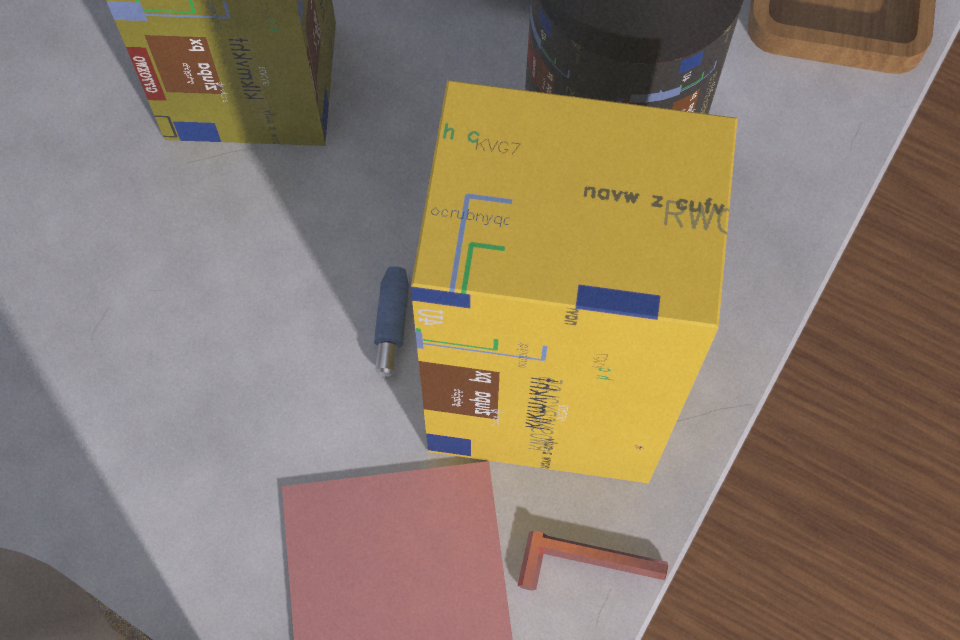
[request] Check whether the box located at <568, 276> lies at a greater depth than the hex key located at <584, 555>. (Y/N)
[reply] N
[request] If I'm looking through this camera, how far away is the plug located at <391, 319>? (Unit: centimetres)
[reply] 61.0
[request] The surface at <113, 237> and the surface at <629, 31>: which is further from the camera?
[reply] surface at <113, 237>
